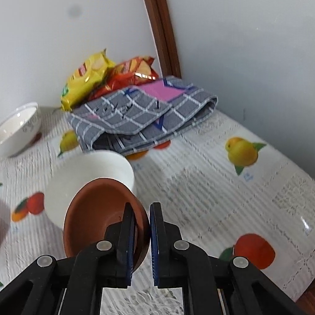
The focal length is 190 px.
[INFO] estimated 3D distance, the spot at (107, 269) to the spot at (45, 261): 2.7 centimeters
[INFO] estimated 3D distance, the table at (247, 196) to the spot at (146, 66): 37.9 centimeters
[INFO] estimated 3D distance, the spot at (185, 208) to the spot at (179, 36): 53.9 centimeters
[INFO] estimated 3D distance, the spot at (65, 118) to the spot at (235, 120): 48.3 centimeters
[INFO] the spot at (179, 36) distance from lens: 52.6 centimeters
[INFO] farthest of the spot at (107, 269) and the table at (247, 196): The table at (247, 196)
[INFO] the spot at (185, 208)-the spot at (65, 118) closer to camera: The spot at (185, 208)
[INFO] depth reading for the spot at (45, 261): 6.0 centimeters
